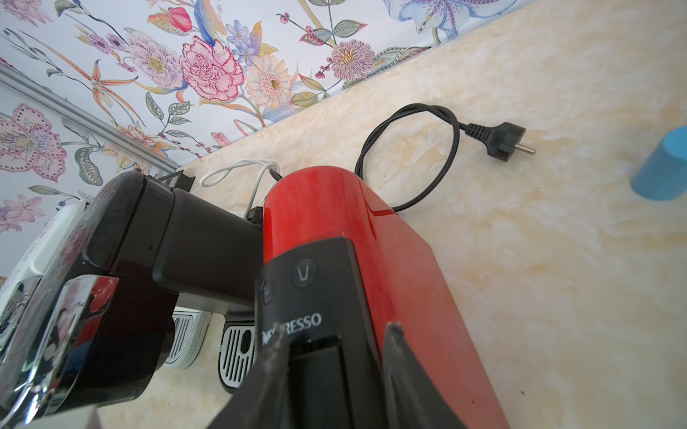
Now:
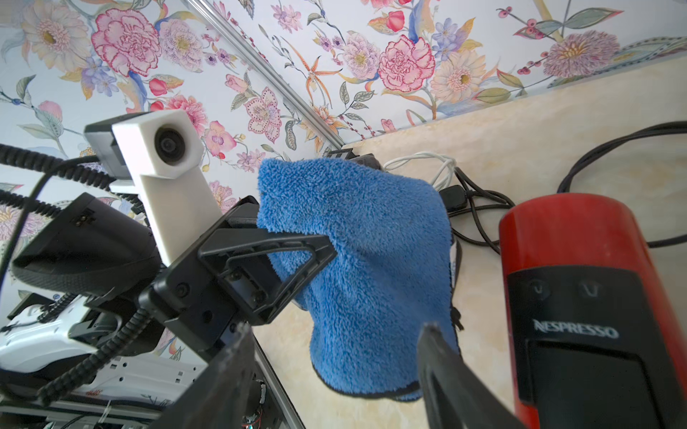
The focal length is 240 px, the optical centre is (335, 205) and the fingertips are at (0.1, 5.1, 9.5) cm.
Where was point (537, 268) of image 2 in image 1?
[269, 263]
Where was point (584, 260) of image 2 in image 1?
[303, 238]
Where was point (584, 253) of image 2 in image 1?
[304, 230]
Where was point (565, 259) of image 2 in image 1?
[292, 243]
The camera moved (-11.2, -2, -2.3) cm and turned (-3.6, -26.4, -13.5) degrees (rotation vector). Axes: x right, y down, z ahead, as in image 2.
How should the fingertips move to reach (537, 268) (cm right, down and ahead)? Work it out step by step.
Same point in image 1: (269, 263)
Lens distortion: small
With the camera's turn undone = (269, 263) rotated by (3.6, 26.4, 13.5) degrees = (371, 242)
Parallax in x = 371 - 537 = -166 px
Pixels from centre = 371 - 335 = 36 px
Depth = (focal length * move right - pixels from centre * move ahead) / parallax = (240 * (-11.2) - 36 * (-2.3)) / (-166) = (-2688 - (-82.8)) / (-166) = -2605.2 / (-166) = 15.7 cm
Right of the camera ~ 13.2 cm
Down from the camera ~ 3.8 cm
Offset = (right, down, depth) - fingertips = (13.2, 3.8, 15.7) - (0.1, 5.1, 9.5) = (13.1, -1.3, 6.2) cm
Between the fingers? no
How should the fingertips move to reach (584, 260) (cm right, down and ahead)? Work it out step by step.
Same point in image 1: (303, 238)
Lens distortion: small
With the camera's turn undone = (303, 238) rotated by (3.6, 26.4, 13.5) degrees = (410, 228)
Parallax in x = 410 - 584 = -174 px
Pixels from centre = 410 - 335 = 75 px
Depth = (focal length * move right - pixels from centre * move ahead) / parallax = (240 * (-11.2) - 75 * (-2.3)) / (-174) = (-2688 - (-172.5)) / (-174) = -2515.5 / (-174) = 14.5 cm
Right of the camera ~ 15.1 cm
Down from the camera ~ 3.1 cm
Offset = (right, down, depth) - fingertips = (15.1, 3.1, 14.5) - (0.1, 5.1, 9.5) = (15.0, -2.0, 5.0) cm
Between the fingers? no
